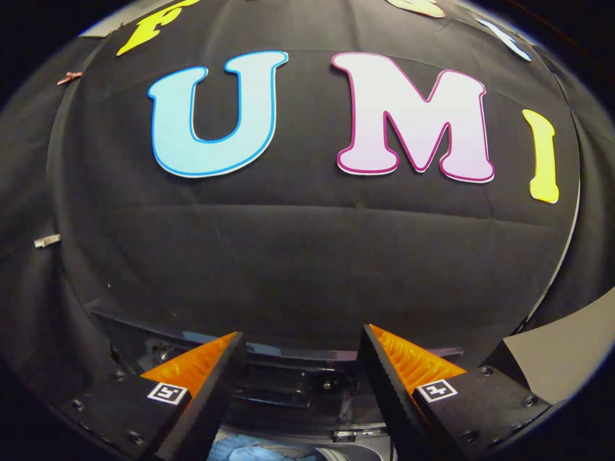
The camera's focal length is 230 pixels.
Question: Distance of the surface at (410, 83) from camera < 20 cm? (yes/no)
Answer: No

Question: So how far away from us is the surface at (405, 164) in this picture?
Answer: 40.2 cm

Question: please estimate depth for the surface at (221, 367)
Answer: 9.2 cm

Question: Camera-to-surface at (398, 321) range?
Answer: 47.5 cm

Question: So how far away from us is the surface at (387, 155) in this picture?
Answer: 39.8 cm

